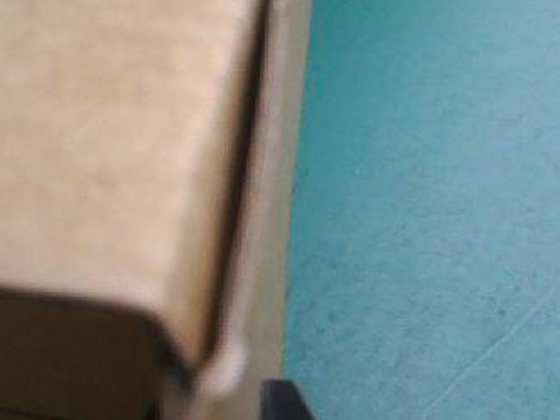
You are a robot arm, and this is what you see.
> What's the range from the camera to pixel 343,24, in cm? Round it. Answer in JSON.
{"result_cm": 33}
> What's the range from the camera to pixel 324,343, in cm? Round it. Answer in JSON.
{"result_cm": 26}
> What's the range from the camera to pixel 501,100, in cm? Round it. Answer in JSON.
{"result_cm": 31}
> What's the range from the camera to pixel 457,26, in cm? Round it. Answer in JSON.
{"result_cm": 33}
